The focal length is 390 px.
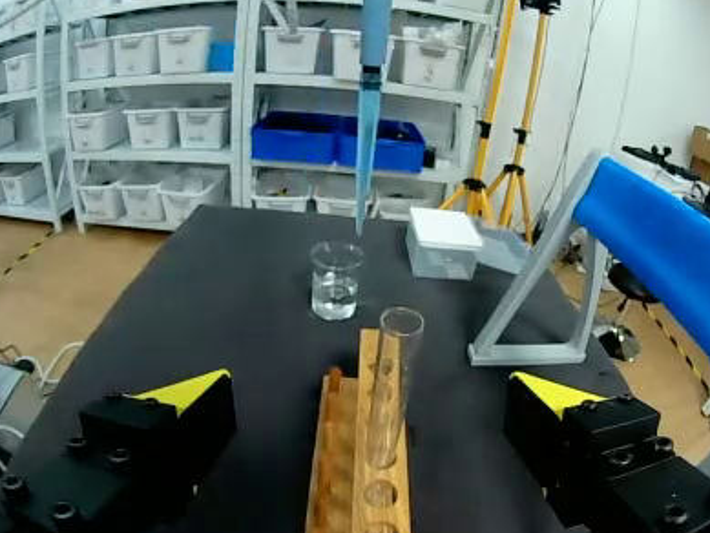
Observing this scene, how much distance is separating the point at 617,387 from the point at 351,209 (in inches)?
68.03

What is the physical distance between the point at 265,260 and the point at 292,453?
34.8 cm

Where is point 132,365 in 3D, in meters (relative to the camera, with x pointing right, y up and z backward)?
(-0.255, -0.117, -0.378)

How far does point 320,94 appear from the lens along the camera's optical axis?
86.22 inches

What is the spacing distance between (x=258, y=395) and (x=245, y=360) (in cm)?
5.4

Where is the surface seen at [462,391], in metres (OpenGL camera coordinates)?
(0.117, -0.139, -0.399)

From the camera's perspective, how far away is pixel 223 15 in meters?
1.816

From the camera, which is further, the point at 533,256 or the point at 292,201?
the point at 292,201

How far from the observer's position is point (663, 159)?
165.3cm

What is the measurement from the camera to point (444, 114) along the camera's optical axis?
2223 millimetres

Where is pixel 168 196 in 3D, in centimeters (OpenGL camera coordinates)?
(-100.2, 36.3, -187.2)

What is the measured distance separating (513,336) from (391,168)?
56.73 inches

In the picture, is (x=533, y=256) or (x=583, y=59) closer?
(x=533, y=256)

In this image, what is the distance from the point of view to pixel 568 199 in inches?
13.09

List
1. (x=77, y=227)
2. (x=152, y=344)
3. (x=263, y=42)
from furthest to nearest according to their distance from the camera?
(x=77, y=227)
(x=263, y=42)
(x=152, y=344)

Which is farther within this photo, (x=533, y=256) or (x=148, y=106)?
(x=148, y=106)

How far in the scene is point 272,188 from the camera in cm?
217.3

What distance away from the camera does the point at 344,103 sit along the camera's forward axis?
2220 millimetres

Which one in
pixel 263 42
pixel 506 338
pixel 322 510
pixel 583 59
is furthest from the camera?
pixel 583 59

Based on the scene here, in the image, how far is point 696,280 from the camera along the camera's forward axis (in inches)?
6.95

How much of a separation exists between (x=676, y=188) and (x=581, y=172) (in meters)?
1.893

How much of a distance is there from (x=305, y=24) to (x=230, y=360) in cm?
206.2

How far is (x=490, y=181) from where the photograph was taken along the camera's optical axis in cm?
237.5
